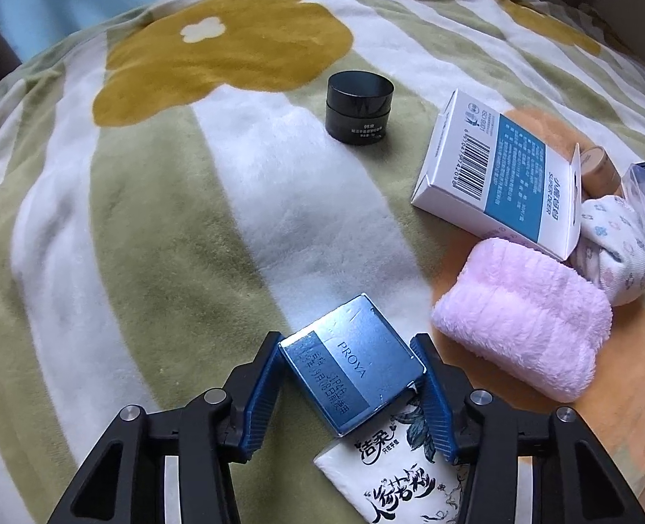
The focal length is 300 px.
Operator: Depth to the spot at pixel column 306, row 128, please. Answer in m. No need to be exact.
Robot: 0.17
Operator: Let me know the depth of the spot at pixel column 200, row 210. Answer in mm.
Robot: 139
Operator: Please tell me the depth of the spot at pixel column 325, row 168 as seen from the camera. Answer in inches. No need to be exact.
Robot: 6
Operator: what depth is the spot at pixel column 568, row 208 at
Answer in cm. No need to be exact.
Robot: 13
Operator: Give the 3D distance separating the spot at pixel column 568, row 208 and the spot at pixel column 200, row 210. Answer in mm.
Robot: 203
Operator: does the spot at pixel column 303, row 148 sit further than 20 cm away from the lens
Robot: no
